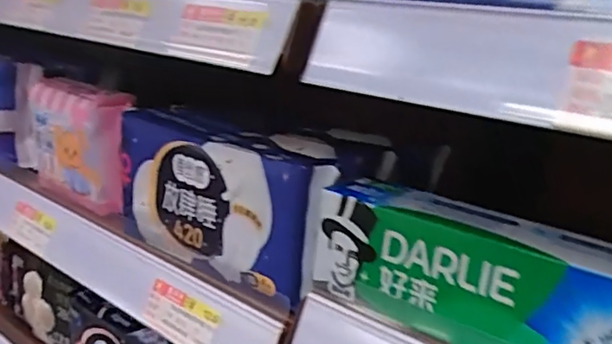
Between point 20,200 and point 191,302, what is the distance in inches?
9.51

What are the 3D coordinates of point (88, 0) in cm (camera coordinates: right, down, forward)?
(-14.6, -11.6, 40.3)

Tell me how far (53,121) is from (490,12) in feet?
1.259

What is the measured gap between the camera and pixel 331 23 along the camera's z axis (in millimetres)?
310

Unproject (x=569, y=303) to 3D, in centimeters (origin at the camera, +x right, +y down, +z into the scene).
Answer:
(10.8, 5.4, 24.6)

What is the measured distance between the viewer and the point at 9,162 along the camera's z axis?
580 millimetres

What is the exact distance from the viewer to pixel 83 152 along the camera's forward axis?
477 millimetres

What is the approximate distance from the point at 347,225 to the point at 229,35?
12.1cm

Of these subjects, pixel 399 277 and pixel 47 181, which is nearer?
pixel 399 277

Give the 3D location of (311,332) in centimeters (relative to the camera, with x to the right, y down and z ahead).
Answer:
(0.3, 8.5, 31.7)

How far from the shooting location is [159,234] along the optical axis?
1.406 feet

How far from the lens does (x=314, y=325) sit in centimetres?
31.8

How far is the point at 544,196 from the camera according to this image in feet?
1.356

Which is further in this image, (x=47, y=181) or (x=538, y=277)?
(x=47, y=181)

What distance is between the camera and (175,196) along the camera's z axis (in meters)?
0.404

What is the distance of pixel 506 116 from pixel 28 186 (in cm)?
47.3

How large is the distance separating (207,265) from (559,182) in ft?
0.795

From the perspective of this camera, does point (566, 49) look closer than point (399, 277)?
Yes

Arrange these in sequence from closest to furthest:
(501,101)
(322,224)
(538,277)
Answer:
1. (501,101)
2. (538,277)
3. (322,224)

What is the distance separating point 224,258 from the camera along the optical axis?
38.4 centimetres

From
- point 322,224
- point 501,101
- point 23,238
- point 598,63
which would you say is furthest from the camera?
point 23,238

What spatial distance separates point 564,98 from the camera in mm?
205
